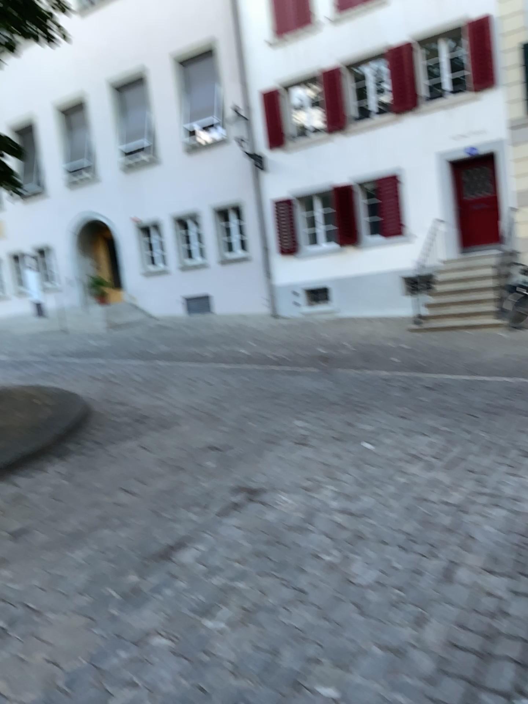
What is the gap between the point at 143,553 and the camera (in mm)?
2895

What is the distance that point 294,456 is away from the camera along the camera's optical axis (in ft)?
14.3

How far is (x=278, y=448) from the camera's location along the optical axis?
4.59 meters

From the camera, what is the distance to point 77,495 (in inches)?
149

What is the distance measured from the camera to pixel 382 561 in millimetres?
2680

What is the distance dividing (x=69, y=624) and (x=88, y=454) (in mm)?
2460

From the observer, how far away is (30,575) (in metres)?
2.76

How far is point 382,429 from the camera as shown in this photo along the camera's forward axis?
4953 millimetres

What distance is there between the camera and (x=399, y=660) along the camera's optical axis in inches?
78.0

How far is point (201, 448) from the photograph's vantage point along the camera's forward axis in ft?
15.4

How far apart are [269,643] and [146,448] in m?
2.82

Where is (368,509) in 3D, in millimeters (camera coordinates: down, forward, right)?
(920, 3299, 591)

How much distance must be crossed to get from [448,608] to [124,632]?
4.08ft

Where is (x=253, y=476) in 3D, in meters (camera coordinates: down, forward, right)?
(0.89, 3.97, -0.07)

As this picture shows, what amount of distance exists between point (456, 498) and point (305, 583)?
4.21 ft

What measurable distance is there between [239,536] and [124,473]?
143cm

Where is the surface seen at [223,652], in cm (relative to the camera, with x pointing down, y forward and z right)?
(109, 209, -14)
